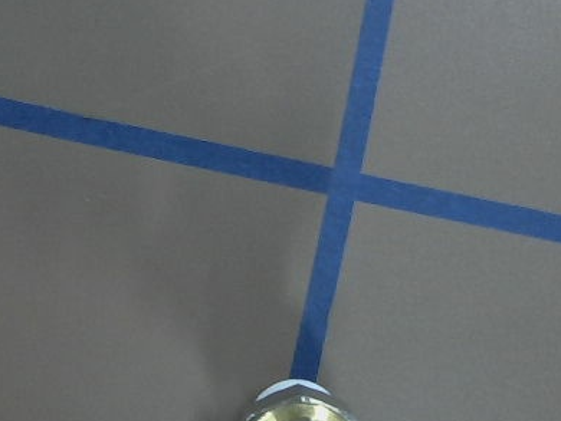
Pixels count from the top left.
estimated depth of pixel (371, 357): 24.4 cm.
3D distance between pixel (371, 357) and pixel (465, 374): 3.5 cm.
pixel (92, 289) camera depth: 24.1 cm.
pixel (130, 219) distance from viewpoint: 24.0 cm.
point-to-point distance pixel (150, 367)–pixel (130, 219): 5.4 cm.
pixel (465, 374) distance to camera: 24.5 cm.
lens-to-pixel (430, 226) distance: 24.3 cm.
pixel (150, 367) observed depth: 24.2 cm.
